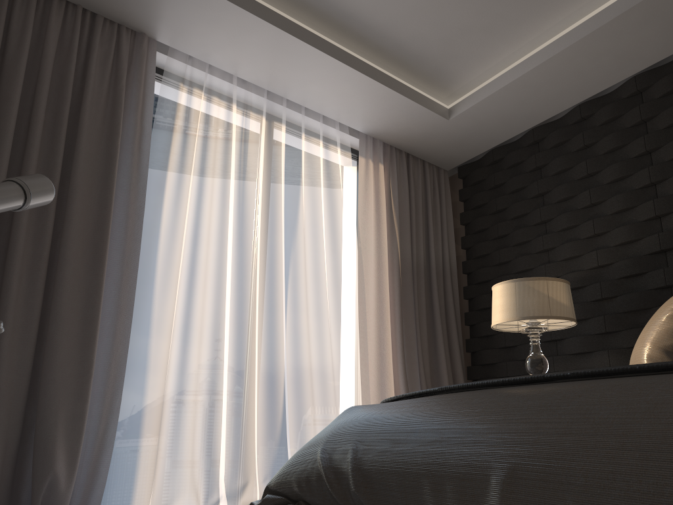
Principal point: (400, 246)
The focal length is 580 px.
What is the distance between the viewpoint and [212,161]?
3.23 meters

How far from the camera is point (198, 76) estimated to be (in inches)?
129

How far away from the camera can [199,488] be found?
2.84 m

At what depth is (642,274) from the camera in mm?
3266

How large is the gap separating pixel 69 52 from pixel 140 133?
47cm

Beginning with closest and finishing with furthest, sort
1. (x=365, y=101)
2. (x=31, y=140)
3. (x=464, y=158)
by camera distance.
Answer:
(x=31, y=140) < (x=365, y=101) < (x=464, y=158)

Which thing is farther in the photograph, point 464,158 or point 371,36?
point 464,158

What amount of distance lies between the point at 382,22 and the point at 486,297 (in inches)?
79.4

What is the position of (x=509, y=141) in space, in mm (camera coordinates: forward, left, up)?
(4393, -834, 803)

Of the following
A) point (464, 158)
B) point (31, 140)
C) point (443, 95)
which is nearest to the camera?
point (31, 140)

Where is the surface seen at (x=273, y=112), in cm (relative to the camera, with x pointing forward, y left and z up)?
(363, 80, 84)

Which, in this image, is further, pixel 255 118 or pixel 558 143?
pixel 558 143

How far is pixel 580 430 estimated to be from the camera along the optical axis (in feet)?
3.07

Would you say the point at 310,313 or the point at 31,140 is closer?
the point at 31,140

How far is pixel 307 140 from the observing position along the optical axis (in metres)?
3.83

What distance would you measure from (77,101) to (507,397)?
8.50 feet

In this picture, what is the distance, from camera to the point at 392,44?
3470 mm

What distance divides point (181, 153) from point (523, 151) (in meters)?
2.32

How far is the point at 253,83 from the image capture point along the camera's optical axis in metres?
3.53

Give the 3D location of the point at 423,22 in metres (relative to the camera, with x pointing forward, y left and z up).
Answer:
(3.28, -0.13, 1.27)

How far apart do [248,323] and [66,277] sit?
0.96 meters

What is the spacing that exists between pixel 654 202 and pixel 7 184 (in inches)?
120

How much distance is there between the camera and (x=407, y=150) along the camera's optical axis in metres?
4.44
